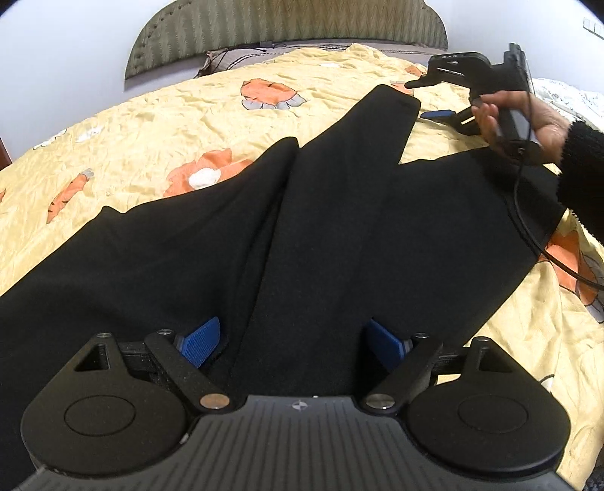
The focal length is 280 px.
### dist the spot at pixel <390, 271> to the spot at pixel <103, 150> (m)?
0.408 m

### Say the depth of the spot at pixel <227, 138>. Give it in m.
0.300 m

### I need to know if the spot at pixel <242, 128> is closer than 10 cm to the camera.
no

